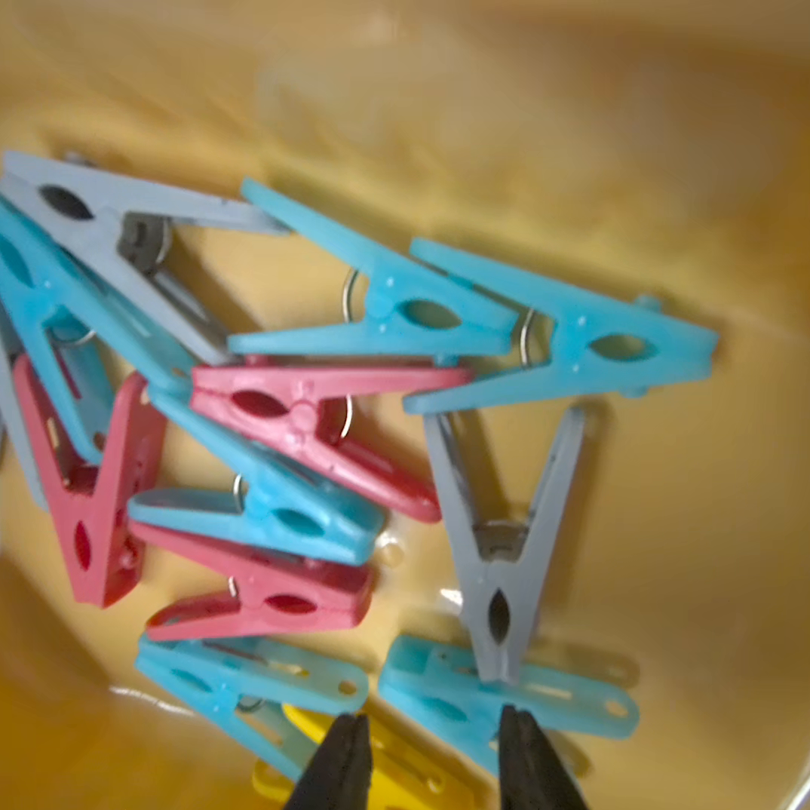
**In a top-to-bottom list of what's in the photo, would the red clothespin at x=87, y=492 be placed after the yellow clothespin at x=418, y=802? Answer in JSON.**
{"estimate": "no"}

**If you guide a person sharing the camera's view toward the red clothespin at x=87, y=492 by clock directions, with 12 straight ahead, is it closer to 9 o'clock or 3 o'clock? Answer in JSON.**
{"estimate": "9 o'clock"}

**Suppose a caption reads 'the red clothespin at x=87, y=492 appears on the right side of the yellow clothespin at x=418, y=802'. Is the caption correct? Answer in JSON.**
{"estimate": "no"}

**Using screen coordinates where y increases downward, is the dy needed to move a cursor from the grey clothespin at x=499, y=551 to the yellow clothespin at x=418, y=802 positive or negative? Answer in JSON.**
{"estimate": "positive"}

